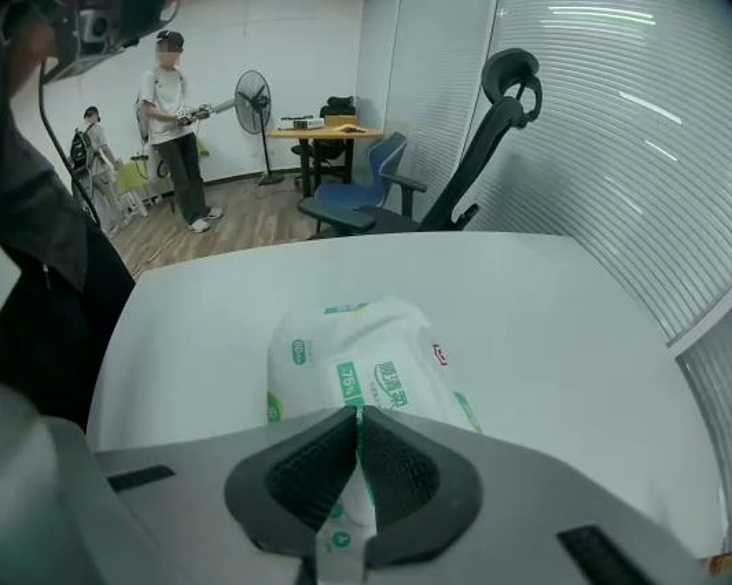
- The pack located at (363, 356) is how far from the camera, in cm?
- 12.9 centimeters
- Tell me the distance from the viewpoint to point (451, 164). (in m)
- 0.960 meters
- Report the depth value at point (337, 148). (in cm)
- 226.8 centimeters
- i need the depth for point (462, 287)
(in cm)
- 24.7 centimeters
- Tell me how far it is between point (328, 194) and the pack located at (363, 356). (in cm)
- 136.9 centimeters
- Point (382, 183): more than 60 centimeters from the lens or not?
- yes
